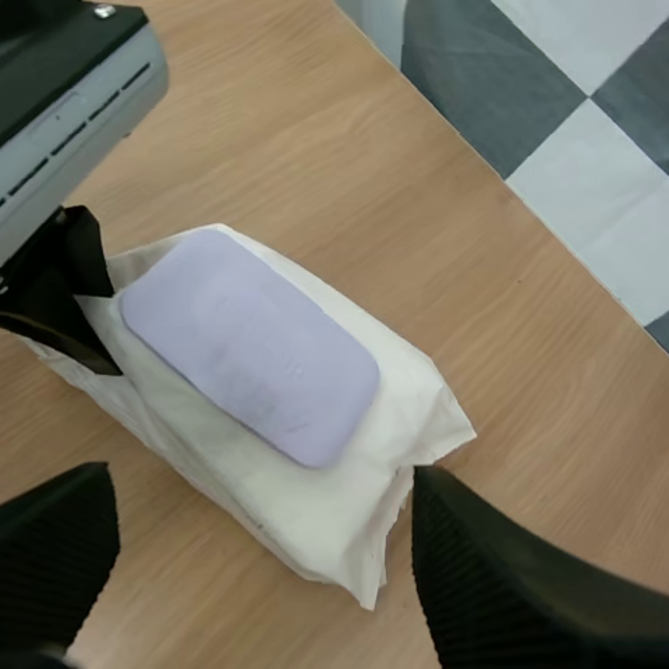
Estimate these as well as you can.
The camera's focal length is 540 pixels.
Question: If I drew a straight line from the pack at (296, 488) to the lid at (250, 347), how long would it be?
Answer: about 6.4 cm

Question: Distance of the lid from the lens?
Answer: about 23.7 cm

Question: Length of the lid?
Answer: about 11.4 cm

